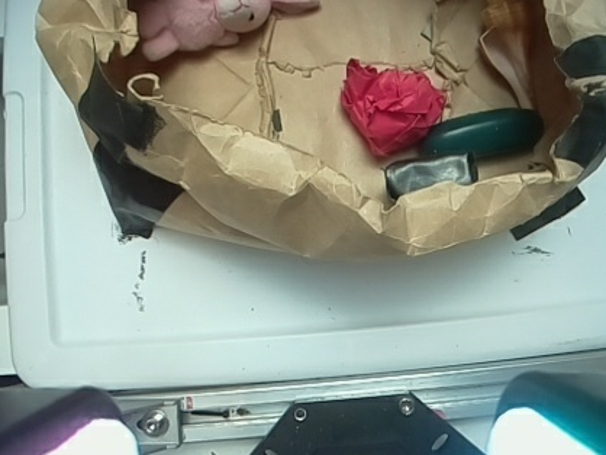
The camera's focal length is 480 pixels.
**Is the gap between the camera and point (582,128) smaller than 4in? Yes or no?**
no

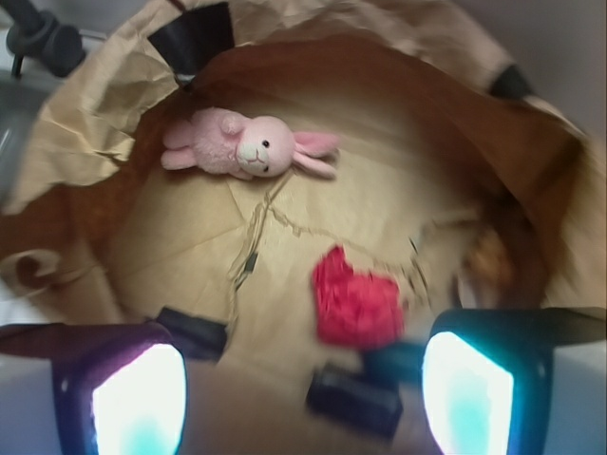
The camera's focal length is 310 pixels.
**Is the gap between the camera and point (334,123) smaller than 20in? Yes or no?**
yes

